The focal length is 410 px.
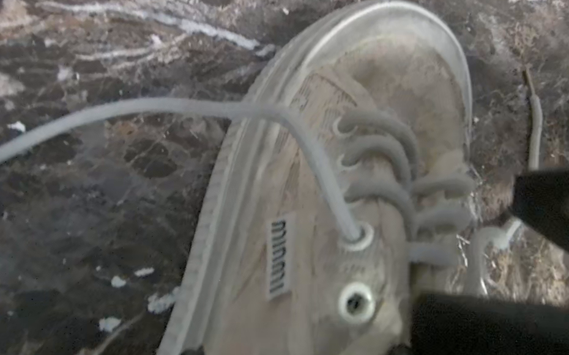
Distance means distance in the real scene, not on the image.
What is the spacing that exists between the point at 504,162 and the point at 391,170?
0.163m

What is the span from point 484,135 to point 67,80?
22.5 cm

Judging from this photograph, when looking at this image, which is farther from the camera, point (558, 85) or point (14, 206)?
point (558, 85)

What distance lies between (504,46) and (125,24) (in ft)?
0.806

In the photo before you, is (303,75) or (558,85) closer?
(303,75)

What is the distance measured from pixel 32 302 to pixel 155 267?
40 mm

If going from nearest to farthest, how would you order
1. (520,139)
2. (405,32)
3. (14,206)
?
(14,206)
(405,32)
(520,139)

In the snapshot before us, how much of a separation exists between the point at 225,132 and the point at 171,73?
0.112 ft

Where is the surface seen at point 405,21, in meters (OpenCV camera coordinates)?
(0.052, -0.064, 0.171)

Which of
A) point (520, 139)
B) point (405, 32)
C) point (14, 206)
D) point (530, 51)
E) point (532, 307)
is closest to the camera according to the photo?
point (532, 307)

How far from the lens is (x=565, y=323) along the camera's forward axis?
0.066m

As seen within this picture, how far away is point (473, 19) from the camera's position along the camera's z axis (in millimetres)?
270

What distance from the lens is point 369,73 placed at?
0.509 feet

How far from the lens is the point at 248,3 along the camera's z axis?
0.201 m

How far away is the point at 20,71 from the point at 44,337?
0.296ft

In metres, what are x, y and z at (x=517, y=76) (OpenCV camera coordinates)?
(0.160, -0.066, 0.275)

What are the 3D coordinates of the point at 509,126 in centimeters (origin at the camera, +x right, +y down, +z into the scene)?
(14.4, -3.1, 26.0)

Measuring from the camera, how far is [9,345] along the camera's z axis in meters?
0.139

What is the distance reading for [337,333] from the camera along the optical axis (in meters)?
0.091

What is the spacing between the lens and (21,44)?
15.6cm

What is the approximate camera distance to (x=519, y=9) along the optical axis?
0.963ft

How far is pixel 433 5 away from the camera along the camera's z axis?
0.257 metres

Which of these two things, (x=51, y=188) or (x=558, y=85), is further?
(x=558, y=85)
